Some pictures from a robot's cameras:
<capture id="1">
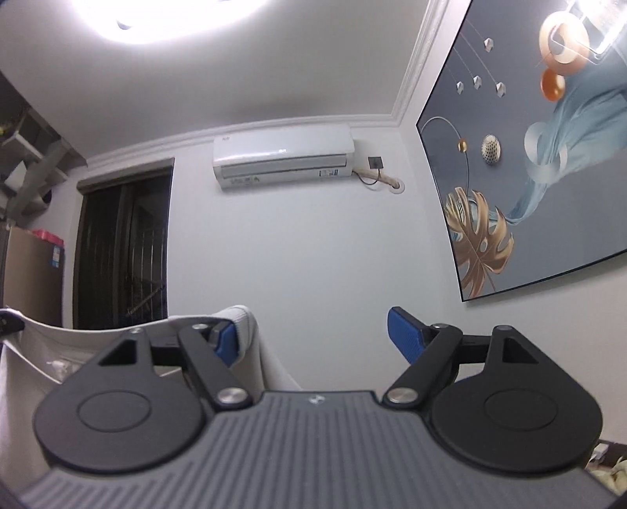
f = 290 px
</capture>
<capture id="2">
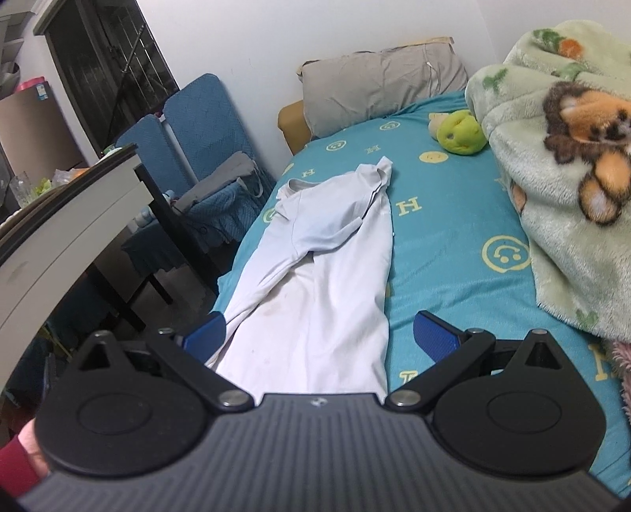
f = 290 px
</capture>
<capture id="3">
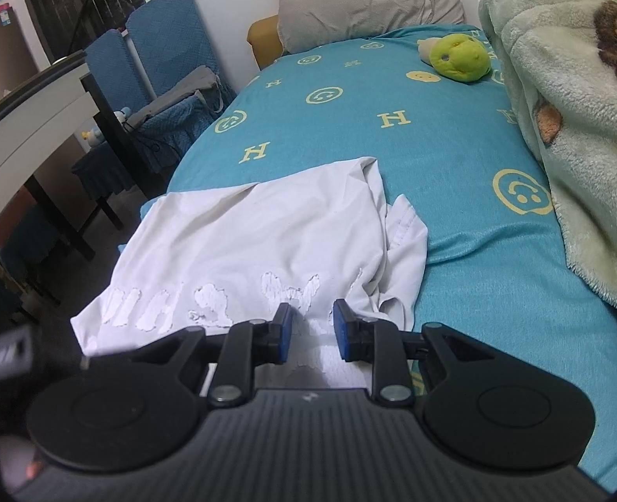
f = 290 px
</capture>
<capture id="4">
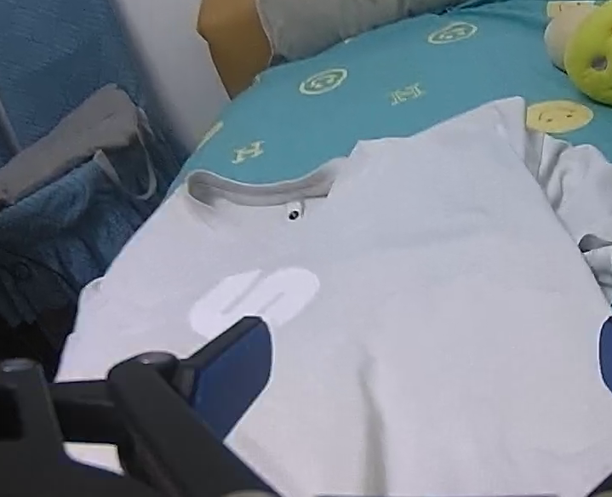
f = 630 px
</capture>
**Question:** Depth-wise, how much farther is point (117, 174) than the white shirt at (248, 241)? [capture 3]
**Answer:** Approx. 0.8 m.

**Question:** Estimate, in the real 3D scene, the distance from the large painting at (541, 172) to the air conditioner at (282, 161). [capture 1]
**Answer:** Approx. 1.3 m.

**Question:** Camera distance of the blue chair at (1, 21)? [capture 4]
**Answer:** Approx. 1.2 m.

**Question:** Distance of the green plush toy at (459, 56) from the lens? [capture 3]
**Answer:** Approx. 0.4 m.

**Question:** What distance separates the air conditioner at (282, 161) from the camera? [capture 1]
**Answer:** Approx. 1.6 m.

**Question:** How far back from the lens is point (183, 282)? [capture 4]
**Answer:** Approx. 0.5 m.

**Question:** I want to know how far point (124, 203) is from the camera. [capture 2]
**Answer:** Approx. 0.7 m.

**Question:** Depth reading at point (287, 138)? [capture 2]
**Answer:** Approx. 1.2 m.

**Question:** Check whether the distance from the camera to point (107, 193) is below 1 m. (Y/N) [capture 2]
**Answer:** Y.

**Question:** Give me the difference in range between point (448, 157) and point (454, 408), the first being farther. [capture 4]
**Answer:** Approx. 0.2 m.

